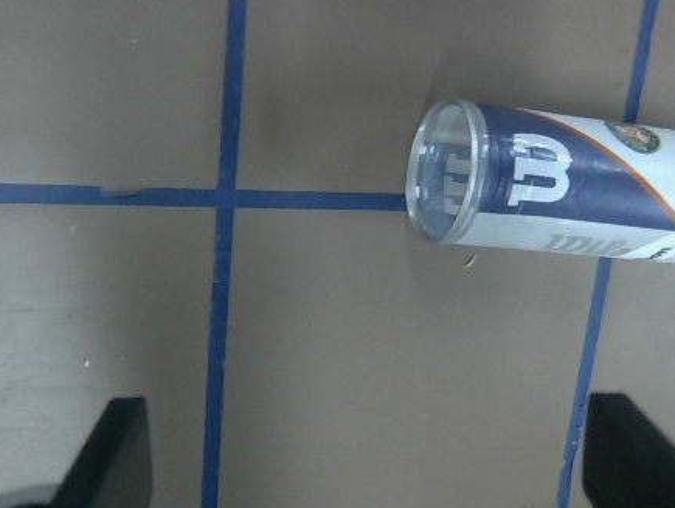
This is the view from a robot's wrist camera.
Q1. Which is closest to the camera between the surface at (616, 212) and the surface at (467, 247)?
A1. surface at (616, 212)

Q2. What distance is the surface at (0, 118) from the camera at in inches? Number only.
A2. 13.4

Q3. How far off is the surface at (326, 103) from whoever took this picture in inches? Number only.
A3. 15.0

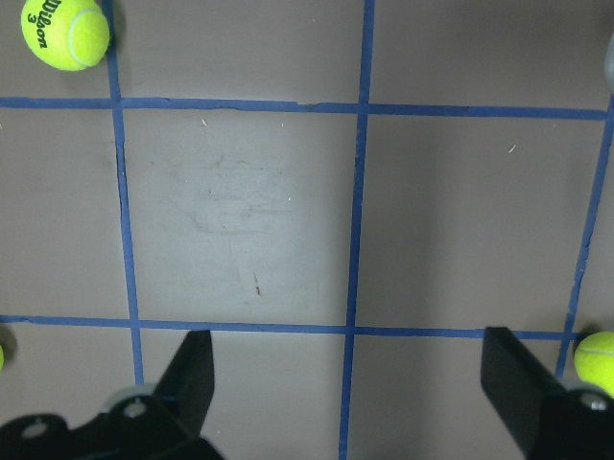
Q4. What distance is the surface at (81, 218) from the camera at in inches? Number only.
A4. 18.1

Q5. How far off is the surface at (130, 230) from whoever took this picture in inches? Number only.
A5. 18.3

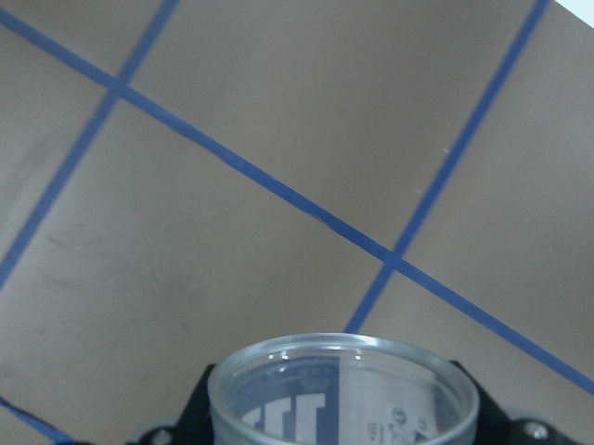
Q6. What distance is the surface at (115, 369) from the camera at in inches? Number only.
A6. 12.4

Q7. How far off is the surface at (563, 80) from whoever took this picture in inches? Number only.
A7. 13.3

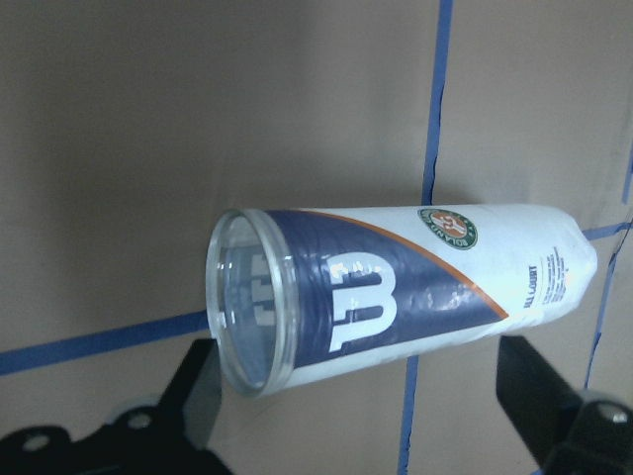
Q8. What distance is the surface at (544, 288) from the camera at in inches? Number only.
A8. 8.2

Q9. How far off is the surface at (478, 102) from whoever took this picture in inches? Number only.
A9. 9.8

